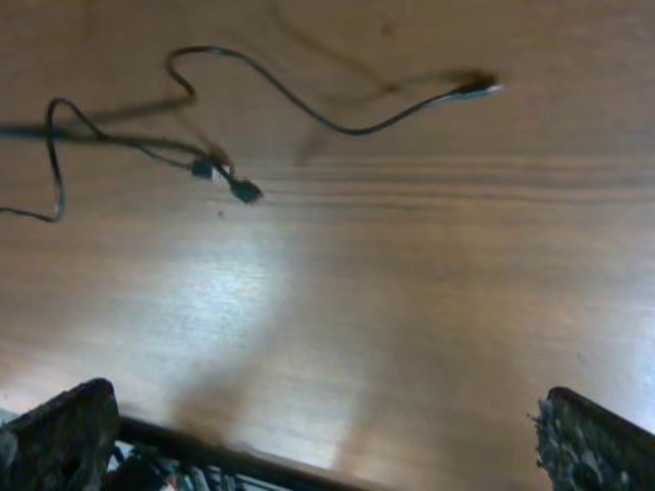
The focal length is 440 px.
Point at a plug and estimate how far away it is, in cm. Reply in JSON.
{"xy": [244, 190], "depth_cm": 36.1}
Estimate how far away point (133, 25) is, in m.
0.340
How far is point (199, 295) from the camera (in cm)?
44.0
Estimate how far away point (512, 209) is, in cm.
27.8
